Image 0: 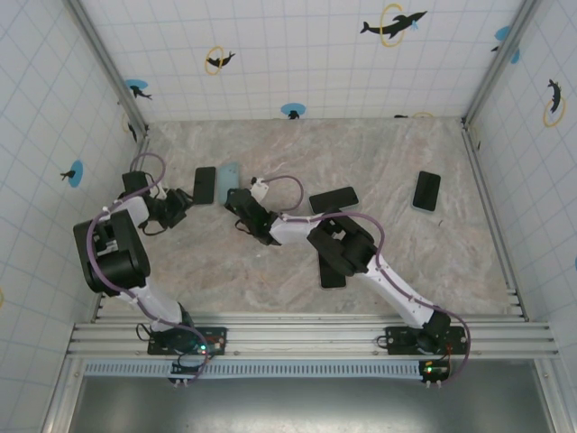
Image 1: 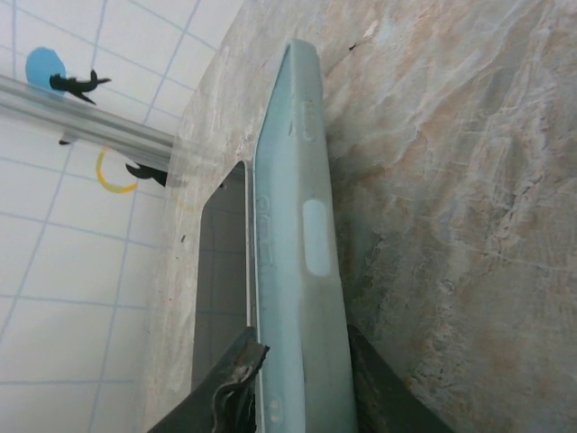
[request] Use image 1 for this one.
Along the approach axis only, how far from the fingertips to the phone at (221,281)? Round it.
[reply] 9 cm
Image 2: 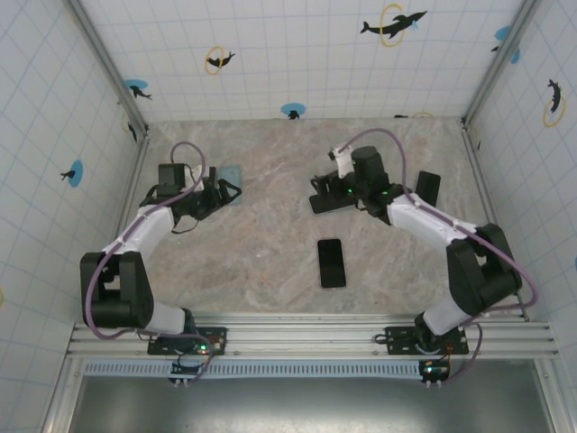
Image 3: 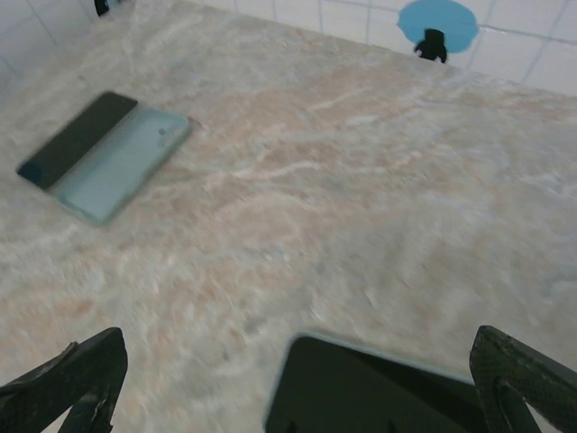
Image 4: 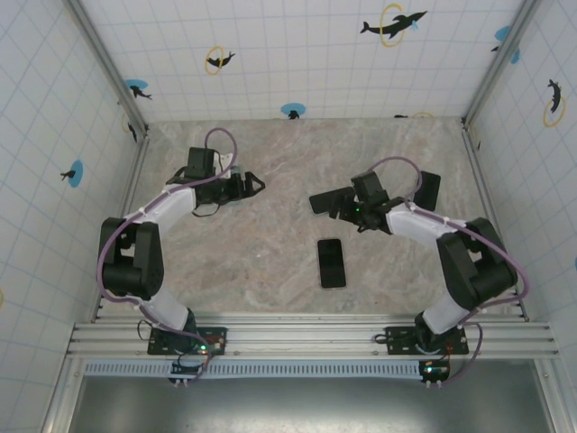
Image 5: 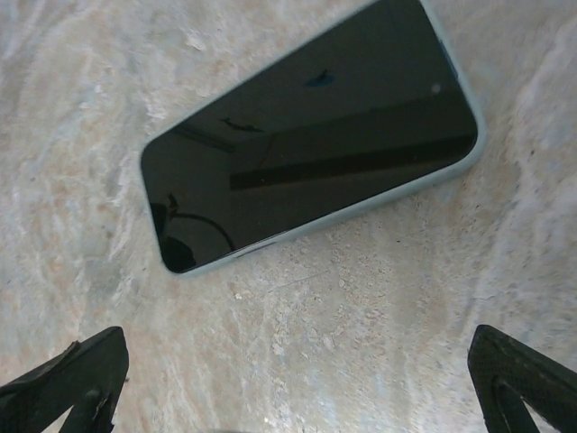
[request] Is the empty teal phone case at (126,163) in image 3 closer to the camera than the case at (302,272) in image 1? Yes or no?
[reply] no
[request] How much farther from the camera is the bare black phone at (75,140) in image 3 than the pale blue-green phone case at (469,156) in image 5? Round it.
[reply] 28 cm
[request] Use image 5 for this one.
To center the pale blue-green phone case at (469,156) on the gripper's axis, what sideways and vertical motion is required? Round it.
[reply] right: 6 cm; up: 4 cm
